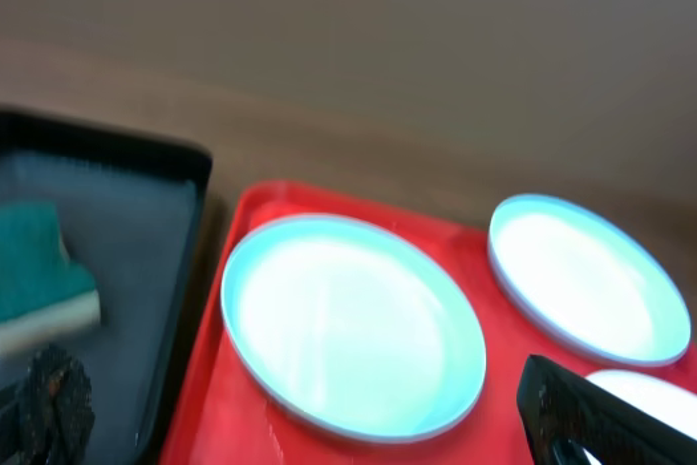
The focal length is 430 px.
Before approaching the tray at pixel (231, 425), the arm must first move 38 millimetres left and 123 millimetres down.
Centering the claw on the glossy white plate at pixel (663, 399) means moving it 255 millimetres right and 171 millimetres down.
Along where the gripper points, the separation between its tips and the tray at pixel (231, 425) is 88 millimetres.
The left-right offset of the sponge with respect to the end effector is 142 millimetres left.
Projected onto the approach axis, the distance from the fingertips to the glossy white plate at pixel (663, 399) comes to 148 millimetres.
